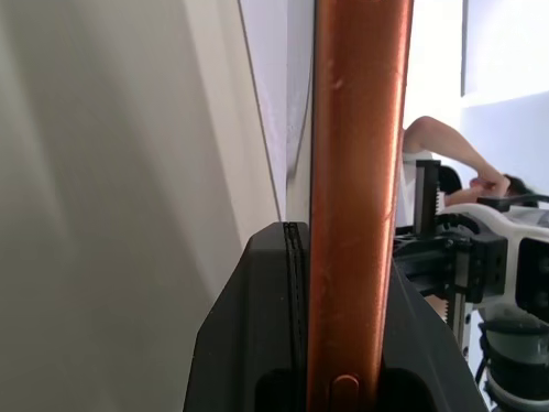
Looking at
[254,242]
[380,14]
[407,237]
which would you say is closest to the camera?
[380,14]

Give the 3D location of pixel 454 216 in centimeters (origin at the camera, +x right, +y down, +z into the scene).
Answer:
(10.7, 0.6, 26.0)

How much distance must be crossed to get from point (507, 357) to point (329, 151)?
1.059 feet

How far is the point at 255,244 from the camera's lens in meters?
0.081

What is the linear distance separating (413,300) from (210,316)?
0.109 feet

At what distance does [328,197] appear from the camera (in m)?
0.056

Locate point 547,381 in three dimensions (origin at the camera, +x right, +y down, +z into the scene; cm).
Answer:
(18.9, 12.2, 30.3)

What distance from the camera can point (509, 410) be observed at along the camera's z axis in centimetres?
32.4

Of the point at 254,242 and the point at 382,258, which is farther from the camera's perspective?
the point at 254,242

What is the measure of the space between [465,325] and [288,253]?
21.0 centimetres

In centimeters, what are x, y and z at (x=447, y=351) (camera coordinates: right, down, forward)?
(2.5, 2.1, 6.4)

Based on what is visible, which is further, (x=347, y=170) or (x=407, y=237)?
(x=407, y=237)

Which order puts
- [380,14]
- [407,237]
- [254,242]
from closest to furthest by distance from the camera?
[380,14] < [254,242] < [407,237]

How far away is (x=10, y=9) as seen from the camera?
99 mm

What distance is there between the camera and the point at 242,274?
0.245 feet

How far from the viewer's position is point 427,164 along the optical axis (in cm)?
26.3

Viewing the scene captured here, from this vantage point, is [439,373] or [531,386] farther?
[531,386]

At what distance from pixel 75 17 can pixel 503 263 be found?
0.755ft

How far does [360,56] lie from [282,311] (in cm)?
3.9

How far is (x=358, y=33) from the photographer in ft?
0.177

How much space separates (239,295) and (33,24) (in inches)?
3.41

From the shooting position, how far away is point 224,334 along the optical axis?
6.5 centimetres

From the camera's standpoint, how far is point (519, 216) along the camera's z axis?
282mm
